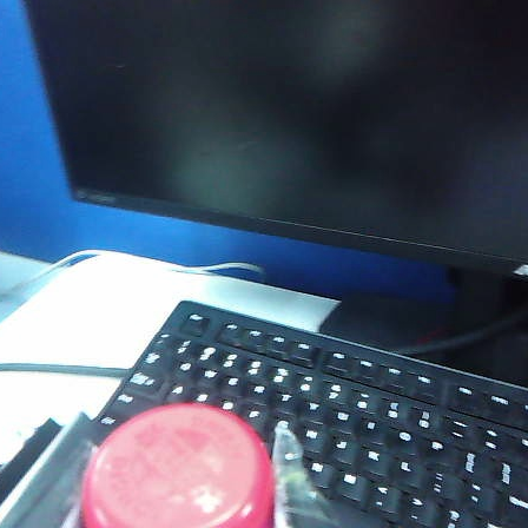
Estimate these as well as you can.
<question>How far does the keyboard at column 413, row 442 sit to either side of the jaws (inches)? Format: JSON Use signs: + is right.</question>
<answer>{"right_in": 4.4}</answer>
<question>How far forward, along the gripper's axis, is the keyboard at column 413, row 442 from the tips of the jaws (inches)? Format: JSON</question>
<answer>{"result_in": 6.0}</answer>
